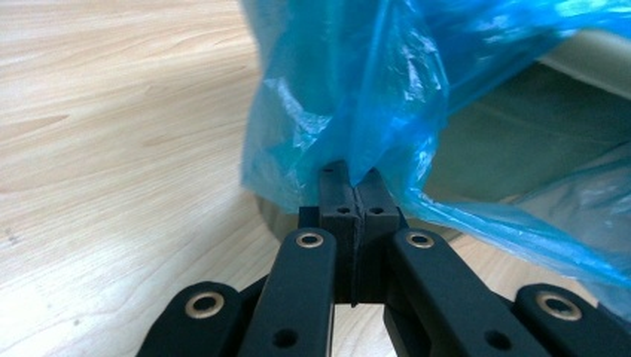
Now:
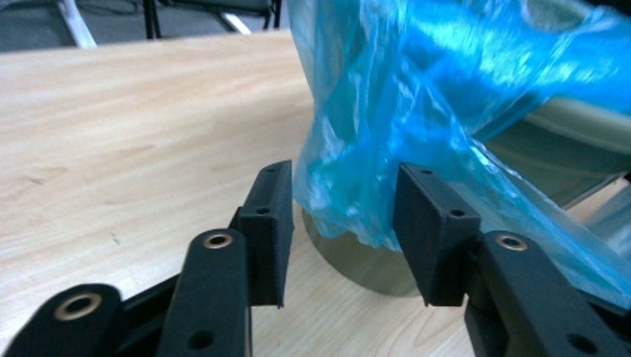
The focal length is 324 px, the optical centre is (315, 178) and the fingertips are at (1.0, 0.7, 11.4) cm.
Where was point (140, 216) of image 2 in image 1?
[47, 205]
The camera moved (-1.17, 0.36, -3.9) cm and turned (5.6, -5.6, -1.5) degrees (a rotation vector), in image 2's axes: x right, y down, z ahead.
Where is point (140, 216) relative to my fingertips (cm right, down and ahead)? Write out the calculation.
Same point in image 1: (47, 205)
Lens distortion: small
With the camera's turn undone = (47, 205) rotated by (-5.6, 5.6, 1.5) degrees = (93, 228)
Parallax in x = 93 - 140 = -47 px
Pixels from centre = 93 - 315 = -222 px
Depth = (focal length * move right - pixels from centre * move ahead) / parallax = (324 * (-1.17) - (-222) * (-3.9)) / (-47) = (-379.08 - 865.8) / (-47) = -1244.88 / (-47) = 26.5 cm
Right of the camera = (x - centre x) * depth / focal length = (140 - 315) * 26.5 / 324 = -14.3 cm
Down from the camera = (y - centre y) * depth / focal length = (216 - 178) * 26.5 / 324 = 3.1 cm
From the fingertips = (right, down, depth) - fingertips = (-14.3, 3.1, 26.5) - (1.0, 0.7, 11.4) = (-15.3, 2.4, 15.1) cm
Would closing now pinch that exact spot? no
